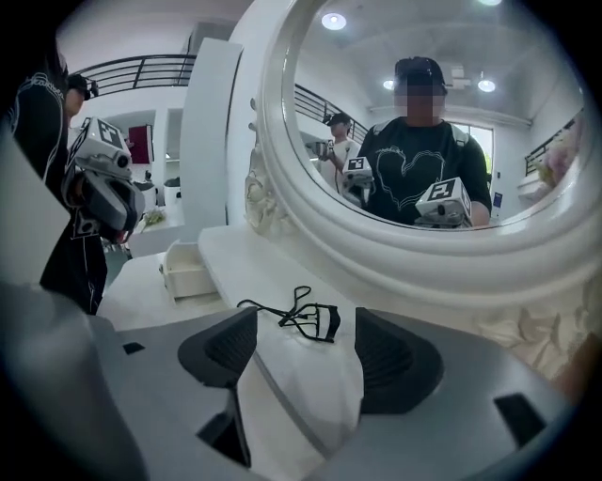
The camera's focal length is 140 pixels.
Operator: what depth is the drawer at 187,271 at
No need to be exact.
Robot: It's roughly 8 inches from the lens.
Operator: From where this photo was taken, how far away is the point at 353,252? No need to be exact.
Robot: Approximately 5 inches.
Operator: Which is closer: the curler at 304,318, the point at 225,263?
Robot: The nearer one is the curler at 304,318.
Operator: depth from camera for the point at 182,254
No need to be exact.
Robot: Approximately 12 inches.
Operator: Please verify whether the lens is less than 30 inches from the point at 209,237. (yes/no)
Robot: Yes.
